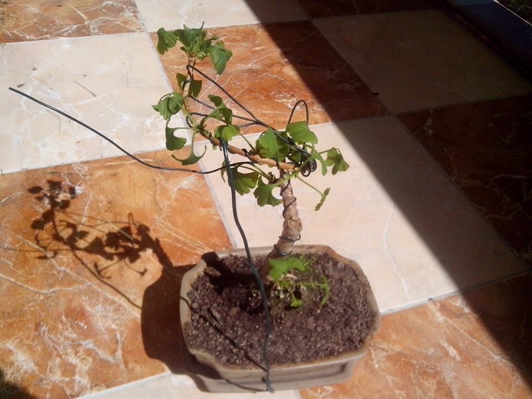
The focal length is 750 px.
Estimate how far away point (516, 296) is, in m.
0.967
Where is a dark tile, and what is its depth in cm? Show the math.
Pixel: (285, 75)
Edges: (153, 40), (384, 110)
Size in pixels = sqrt((384 - 153)^2 + (110 - 40)^2) = 241 px
Real size: about 39.4 cm
Depth = focal length * real size / size in pixels = 750 * 39.4 / 241 = 122.6 cm
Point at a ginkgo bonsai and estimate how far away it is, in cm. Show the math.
Pixel: (259, 155)
Edges: (162, 29), (326, 295)
Size in pixels = sqrt((326 - 162)^2 + (295 - 29)^2) = 312 px
Real size: about 30.4 cm
Depth = focal length * real size / size in pixels = 750 * 30.4 / 312 = 73.1 cm
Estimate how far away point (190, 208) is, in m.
1.013
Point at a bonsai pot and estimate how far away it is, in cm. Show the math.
Pixel: (277, 372)
Edges: (184, 343), (372, 335)
Size in pixels = sqrt((372 - 184)^2 + (343 - 335)^2) = 188 px
Real size: about 20.9 cm
Depth = focal length * real size / size in pixels = 750 * 20.9 / 188 = 83.4 cm
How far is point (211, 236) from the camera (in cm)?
98.7
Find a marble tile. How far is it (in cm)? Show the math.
Pixel: (384, 216)
Edges: (200, 145), (522, 267)
Size in pixels = sqrt((522 - 200)^2 + (267 - 145)^2) = 344 px
Real size: about 46.9 cm
Depth = focal length * real size / size in pixels = 750 * 46.9 / 344 = 102.3 cm
